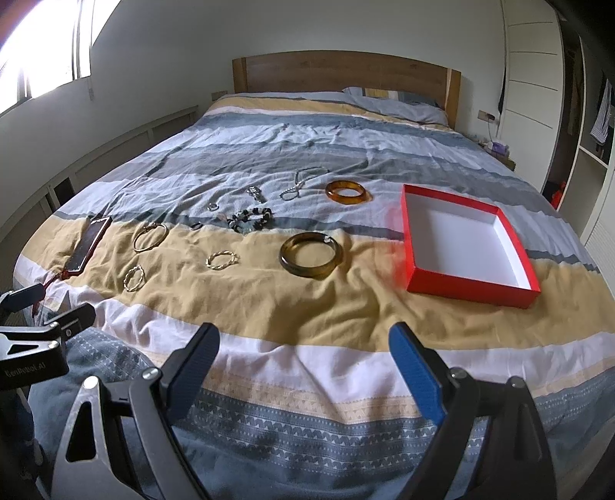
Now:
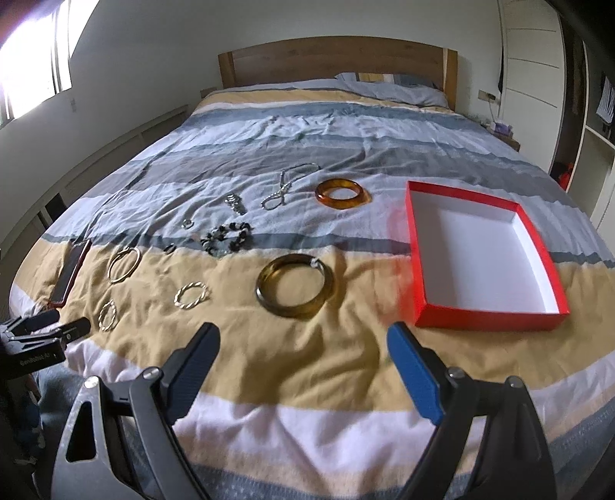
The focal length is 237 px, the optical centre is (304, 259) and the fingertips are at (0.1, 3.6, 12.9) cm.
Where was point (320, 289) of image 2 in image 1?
[331, 258]
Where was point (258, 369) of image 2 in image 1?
[283, 312]
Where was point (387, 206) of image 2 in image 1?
[385, 205]
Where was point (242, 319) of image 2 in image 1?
[269, 275]
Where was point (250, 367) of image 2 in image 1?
[276, 309]
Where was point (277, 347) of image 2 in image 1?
[299, 295]
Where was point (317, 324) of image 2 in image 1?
[331, 281]
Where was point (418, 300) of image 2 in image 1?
[409, 269]
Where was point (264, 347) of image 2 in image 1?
[289, 294]
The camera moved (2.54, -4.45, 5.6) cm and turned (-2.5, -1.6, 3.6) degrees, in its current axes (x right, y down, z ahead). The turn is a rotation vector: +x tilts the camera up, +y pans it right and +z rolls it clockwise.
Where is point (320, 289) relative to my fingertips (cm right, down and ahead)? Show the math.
Same point in image 1: (331, 258)
Lens distortion: small
Without the rotation = (331, 258) rotated by (2.5, 1.6, -3.6) degrees = (337, 246)
Shift in y = 246 - 289 = -43 px
Pixels from centre = 246 - 259 = -13 px
Depth = (focal length * move down - pixels from centre * move ahead) / shift = (237 * (-4.45) - (-13) * 5.6) / (-43) = (-1054.65 - (-72.8)) / (-43) = -981.85 / (-43) = 22.8 cm
Right of the camera = (x - centre x) * depth / focal length = (320 - 304) * 22.8 / 237 = 1.5 cm
Down from the camera = (y - centre y) * depth / focal length = (289 - 259) * 22.8 / 237 = 2.9 cm
From the fingertips = (right, down, depth) - fingertips = (1.5, 2.9, 22.8) - (0.1, 3.6, 12.9) = (1.4, -0.7, 9.9) cm
Between the fingers? no
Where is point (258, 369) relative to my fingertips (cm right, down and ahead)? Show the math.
Same point in image 1: (283, 312)
Lens distortion: too large to triangulate
Estimated depth ≈ 16.8 cm
Right of the camera ≈ -3.6 cm
Down from the camera ≈ 8.6 cm
From the fingertips = (right, down, depth) - fingertips = (-3.6, 8.6, 16.8) - (0.1, 3.6, 12.9) = (-3.7, 5.0, 3.9) cm
Between the fingers? no
